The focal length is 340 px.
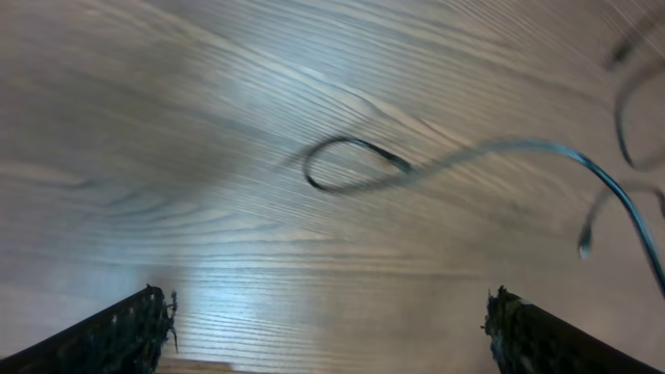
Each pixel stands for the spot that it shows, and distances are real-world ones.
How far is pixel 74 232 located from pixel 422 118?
0.373m

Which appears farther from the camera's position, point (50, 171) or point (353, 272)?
point (353, 272)

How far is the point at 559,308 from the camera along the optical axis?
563mm

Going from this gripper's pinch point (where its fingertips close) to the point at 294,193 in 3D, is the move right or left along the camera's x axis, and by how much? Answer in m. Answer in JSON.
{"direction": "left", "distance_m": 0.041}

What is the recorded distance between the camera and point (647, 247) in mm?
591

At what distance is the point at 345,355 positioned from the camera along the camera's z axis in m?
0.452

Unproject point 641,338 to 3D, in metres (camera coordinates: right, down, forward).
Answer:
(0.612, 0.299, 0.665)

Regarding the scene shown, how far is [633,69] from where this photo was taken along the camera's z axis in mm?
466

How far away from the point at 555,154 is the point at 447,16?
253 mm

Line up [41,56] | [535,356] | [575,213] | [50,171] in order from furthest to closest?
1. [575,213]
2. [50,171]
3. [41,56]
4. [535,356]

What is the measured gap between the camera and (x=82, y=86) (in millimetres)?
284

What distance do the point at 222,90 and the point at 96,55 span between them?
0.104m

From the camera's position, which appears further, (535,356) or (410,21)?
(410,21)

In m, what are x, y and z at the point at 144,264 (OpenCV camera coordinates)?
(-0.192, 0.078, 0.341)

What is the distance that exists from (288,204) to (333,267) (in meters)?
0.100

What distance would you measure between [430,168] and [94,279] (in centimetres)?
38.1

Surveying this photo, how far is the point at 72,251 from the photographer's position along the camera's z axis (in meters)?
0.317

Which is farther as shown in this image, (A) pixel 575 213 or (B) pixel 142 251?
(A) pixel 575 213

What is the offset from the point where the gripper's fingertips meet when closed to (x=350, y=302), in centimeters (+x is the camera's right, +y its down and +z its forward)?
(2.3, 11.3, 33.5)

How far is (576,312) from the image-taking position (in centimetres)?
58.0

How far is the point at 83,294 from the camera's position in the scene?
0.331m

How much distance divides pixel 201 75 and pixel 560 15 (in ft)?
1.391

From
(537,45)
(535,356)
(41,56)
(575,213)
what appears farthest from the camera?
(575,213)

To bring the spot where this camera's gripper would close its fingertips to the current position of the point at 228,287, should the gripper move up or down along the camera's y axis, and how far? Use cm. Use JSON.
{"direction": "down", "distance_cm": 7.7}

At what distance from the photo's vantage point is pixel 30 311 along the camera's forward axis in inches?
12.65

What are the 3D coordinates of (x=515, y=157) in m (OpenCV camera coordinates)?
(0.242, -0.040, 0.446)

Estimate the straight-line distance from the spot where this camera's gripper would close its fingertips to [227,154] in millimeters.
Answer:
270
